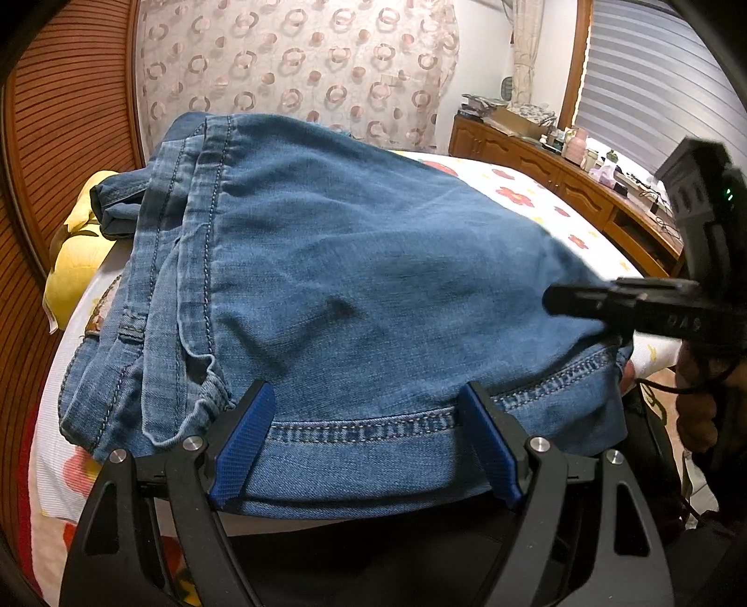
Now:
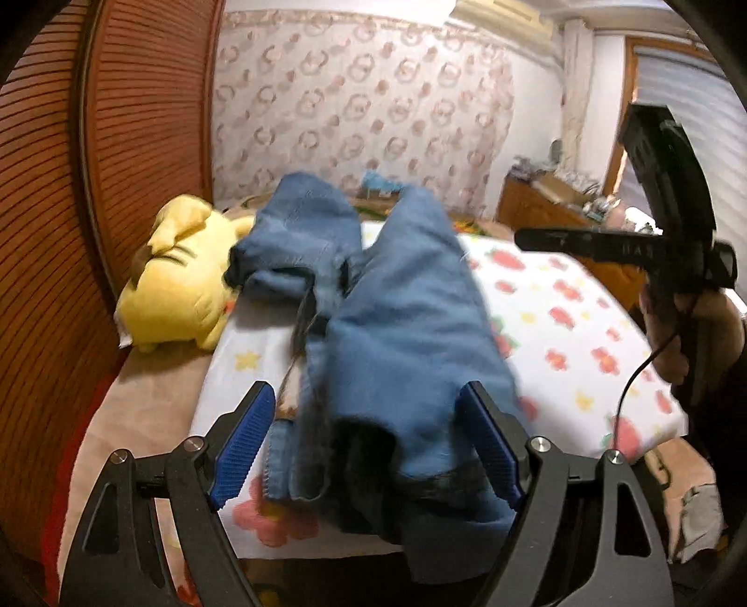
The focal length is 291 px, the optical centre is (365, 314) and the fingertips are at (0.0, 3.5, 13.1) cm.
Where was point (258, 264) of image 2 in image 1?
[112, 198]
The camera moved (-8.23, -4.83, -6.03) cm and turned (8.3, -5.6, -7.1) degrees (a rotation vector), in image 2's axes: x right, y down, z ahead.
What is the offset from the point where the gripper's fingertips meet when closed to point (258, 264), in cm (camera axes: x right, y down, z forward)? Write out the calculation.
Match in image 1: (112, 198)
Lens distortion: too large to triangulate
Depth ≈ 25.0 cm
Right of the camera ≈ -9.8 cm
Down from the camera ≈ -4.5 cm
From the fingertips = (right, down, depth) − fingertips = (-9.8, -4.5, 25.0) − (0.0, 3.5, 13.1) = (-9.8, -8.0, 11.9) cm
Between the fingers? no
